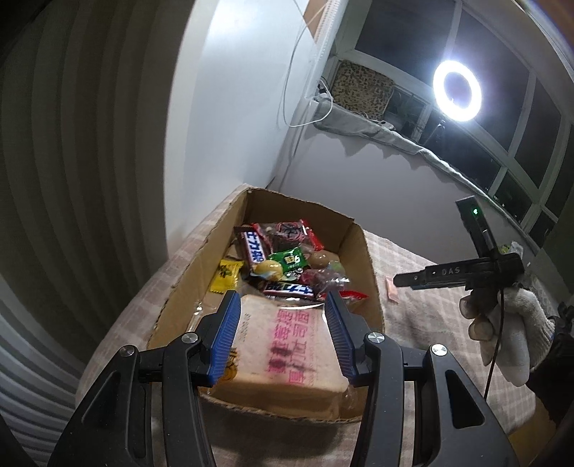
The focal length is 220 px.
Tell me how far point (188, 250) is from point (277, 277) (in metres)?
0.117

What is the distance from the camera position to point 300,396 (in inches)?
5.47

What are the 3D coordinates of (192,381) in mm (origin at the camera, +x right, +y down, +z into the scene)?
(-31, 48, 59)

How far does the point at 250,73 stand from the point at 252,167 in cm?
23.9

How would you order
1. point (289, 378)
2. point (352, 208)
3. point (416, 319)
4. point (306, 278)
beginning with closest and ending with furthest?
point (289, 378) < point (306, 278) < point (416, 319) < point (352, 208)

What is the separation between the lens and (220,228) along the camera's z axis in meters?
0.226

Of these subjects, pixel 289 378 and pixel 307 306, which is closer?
pixel 289 378

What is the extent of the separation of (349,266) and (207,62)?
29.1 cm

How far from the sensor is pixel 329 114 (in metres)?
0.661

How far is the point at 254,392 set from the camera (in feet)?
0.434

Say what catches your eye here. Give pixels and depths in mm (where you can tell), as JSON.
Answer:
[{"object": "ring light", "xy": [456, 86]}, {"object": "white knitted glove", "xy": [509, 330]}, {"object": "yellow sachet", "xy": [225, 273], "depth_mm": 232}, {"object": "red-edged packet", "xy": [287, 231], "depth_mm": 276}, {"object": "round yellowish sweet", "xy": [267, 268], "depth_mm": 219}, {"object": "cardboard box", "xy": [362, 251], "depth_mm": 260}]

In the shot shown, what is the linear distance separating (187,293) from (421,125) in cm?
160.3

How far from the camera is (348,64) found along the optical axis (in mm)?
1007

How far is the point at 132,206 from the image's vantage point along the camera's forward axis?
20.5cm

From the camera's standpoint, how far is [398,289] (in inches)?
12.28

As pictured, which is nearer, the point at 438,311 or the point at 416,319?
the point at 416,319

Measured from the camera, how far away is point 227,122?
0.267m

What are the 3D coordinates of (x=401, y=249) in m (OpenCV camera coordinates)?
(0.246, 0.021, 0.412)
